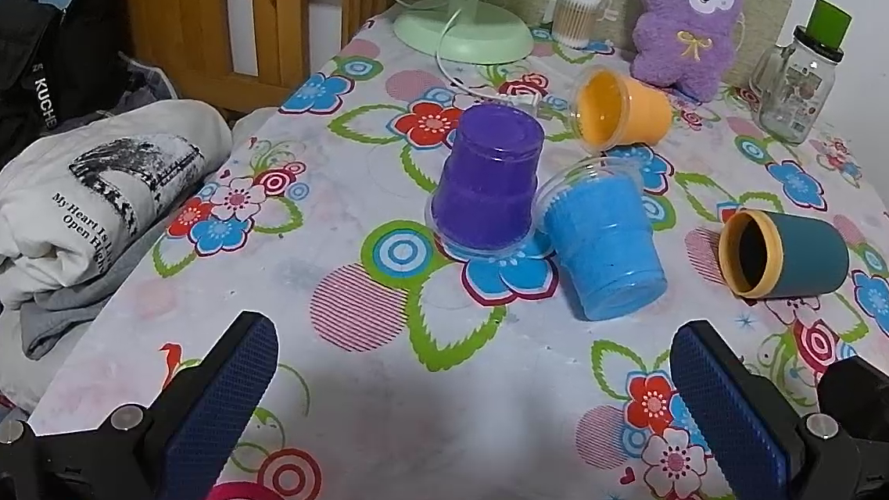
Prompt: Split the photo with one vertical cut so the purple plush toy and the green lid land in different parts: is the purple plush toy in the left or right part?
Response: left

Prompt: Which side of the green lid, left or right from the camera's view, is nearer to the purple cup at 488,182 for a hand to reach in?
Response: left

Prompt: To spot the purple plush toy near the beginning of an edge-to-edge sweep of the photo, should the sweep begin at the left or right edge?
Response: right

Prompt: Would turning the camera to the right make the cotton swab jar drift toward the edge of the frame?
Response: no

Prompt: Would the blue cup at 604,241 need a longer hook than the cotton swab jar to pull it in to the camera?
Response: no

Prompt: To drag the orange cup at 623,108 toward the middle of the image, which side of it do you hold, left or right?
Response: left

